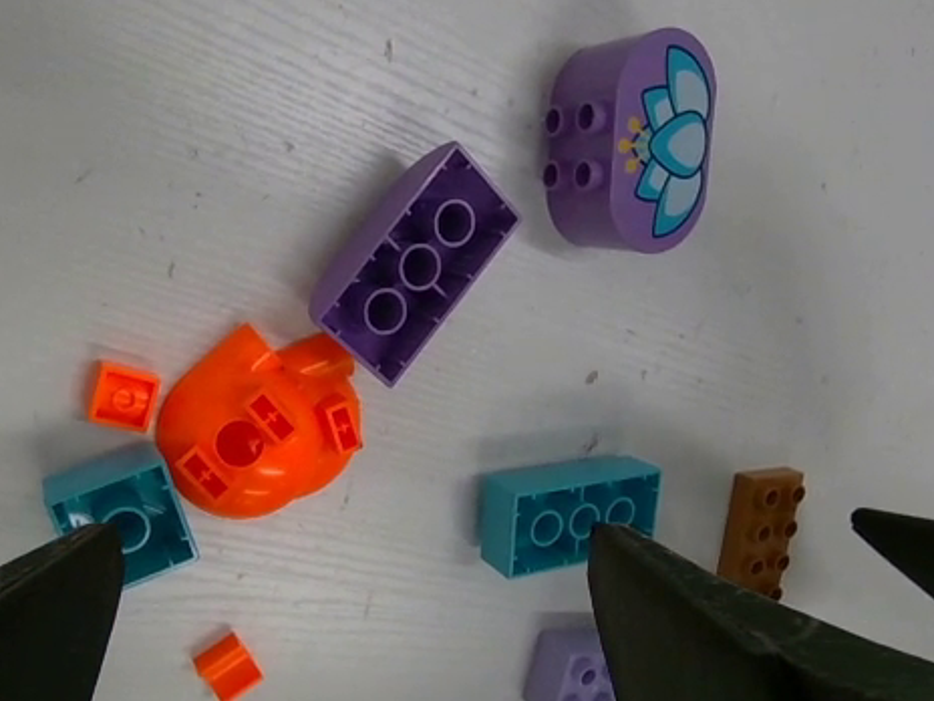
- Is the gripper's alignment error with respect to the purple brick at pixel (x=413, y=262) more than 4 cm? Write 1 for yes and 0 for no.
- 0
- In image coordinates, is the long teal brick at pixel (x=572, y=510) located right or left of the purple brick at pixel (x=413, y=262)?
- Right
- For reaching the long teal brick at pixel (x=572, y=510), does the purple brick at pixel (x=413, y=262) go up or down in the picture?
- Down
